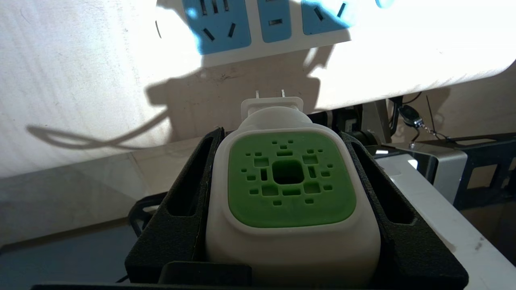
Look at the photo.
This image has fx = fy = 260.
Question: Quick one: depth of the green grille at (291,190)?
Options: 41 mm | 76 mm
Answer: 76 mm

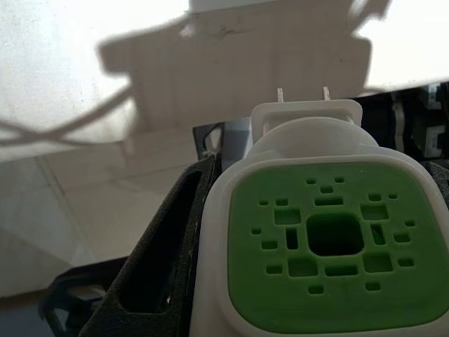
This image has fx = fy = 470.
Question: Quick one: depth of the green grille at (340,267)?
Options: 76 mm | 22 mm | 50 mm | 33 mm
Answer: 76 mm

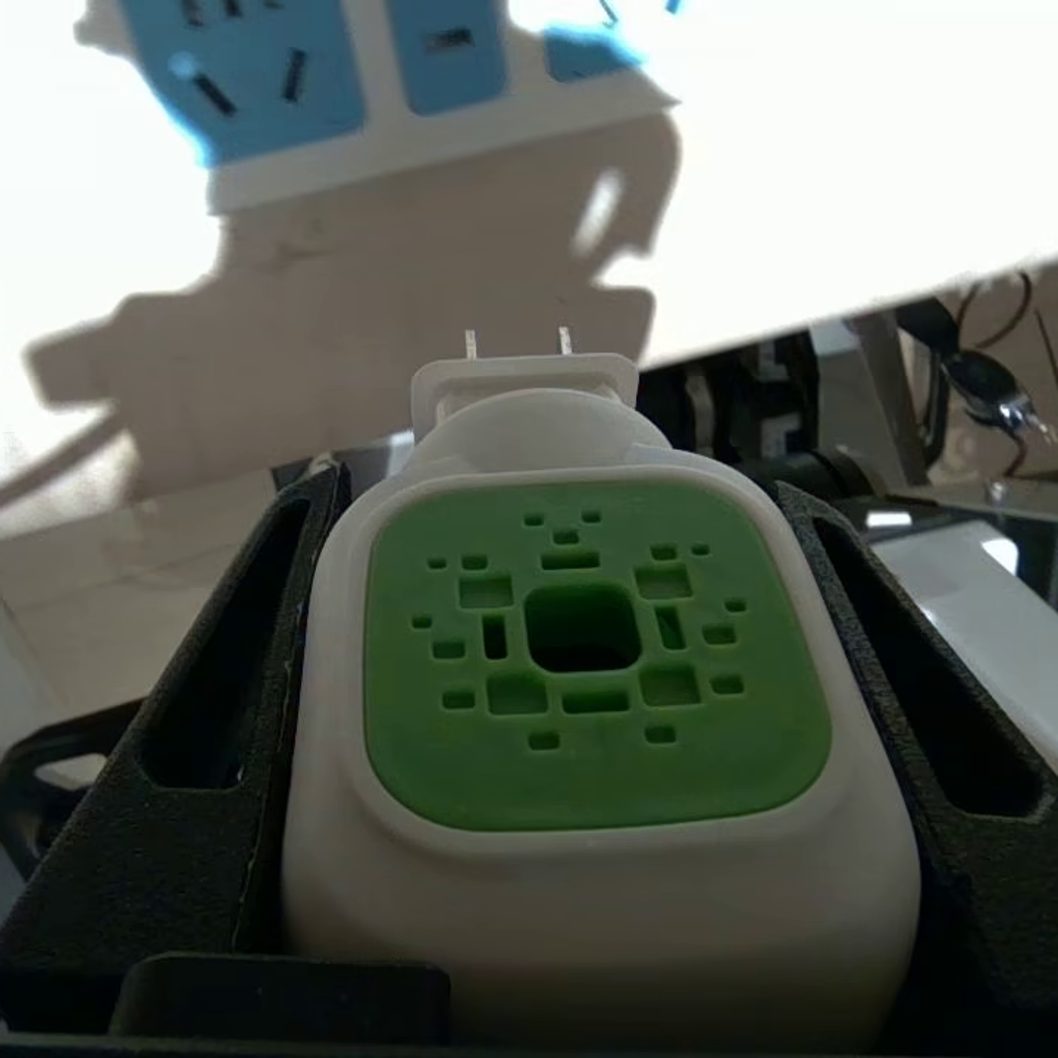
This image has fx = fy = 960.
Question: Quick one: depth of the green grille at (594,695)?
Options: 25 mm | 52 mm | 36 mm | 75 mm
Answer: 75 mm

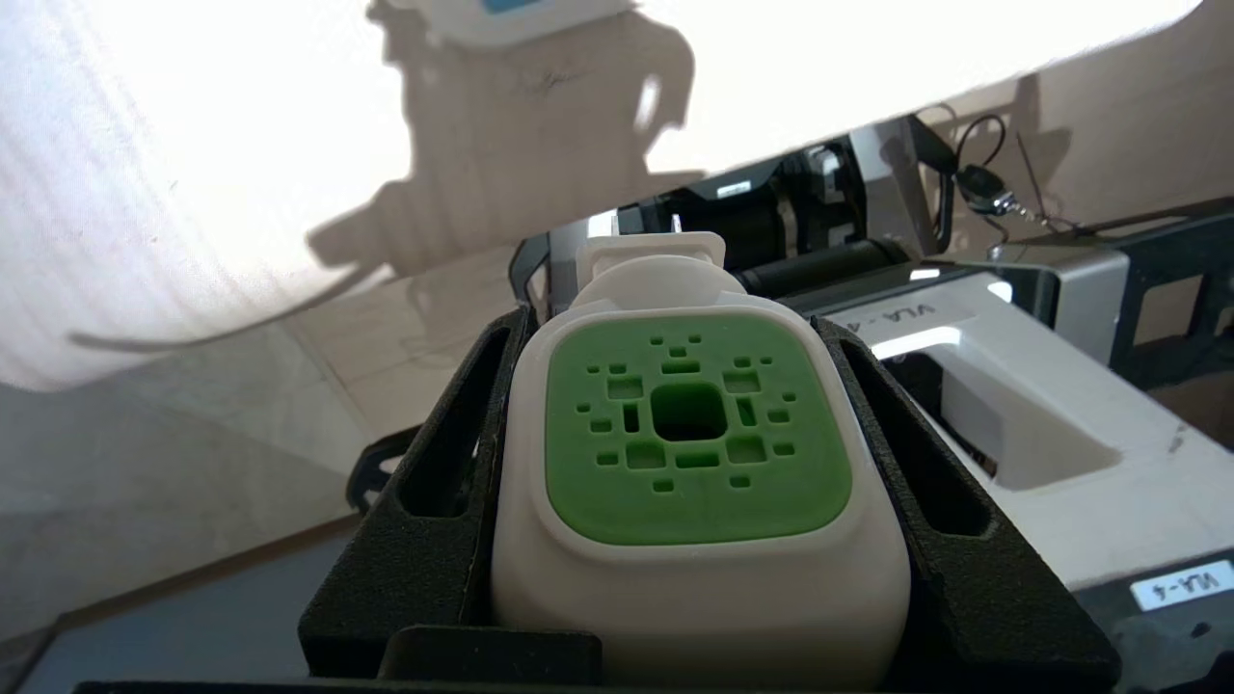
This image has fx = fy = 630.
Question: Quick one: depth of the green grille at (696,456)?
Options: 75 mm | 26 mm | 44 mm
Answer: 75 mm

